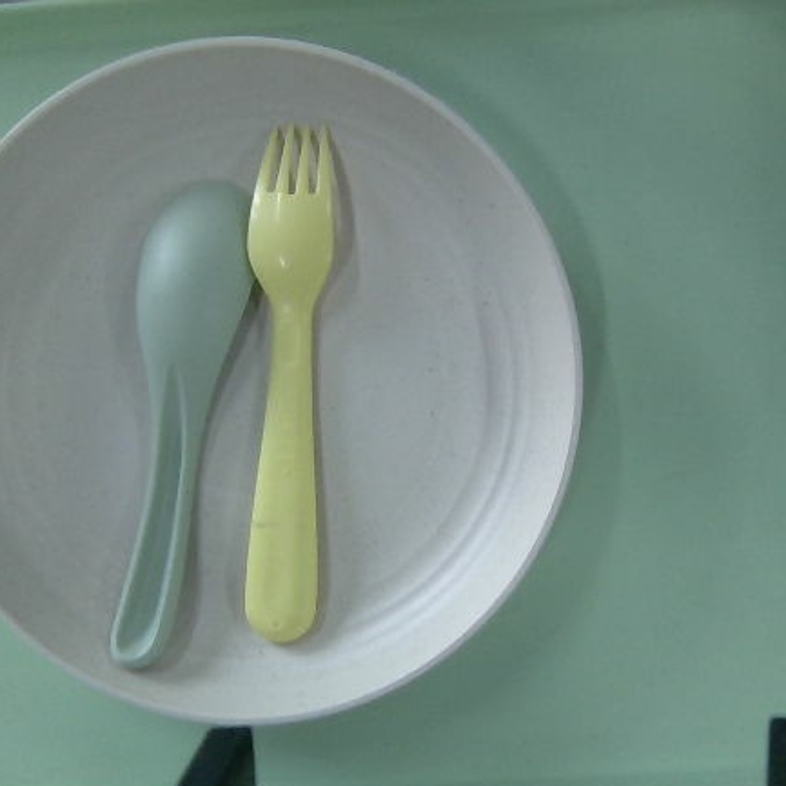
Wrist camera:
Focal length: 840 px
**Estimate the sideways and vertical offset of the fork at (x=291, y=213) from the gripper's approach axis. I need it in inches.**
left: 2.3 in and up: 4.5 in

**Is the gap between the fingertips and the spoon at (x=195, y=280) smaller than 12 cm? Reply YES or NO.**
NO

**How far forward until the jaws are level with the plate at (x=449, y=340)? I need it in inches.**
4.6 in

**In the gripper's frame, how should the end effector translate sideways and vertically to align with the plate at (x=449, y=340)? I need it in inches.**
left: 0.4 in and up: 3.0 in

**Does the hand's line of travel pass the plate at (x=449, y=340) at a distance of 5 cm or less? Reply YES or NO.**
NO

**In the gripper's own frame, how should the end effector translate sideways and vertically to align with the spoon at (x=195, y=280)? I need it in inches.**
left: 3.4 in and up: 3.7 in

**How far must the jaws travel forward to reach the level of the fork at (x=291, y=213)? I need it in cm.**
10.6 cm

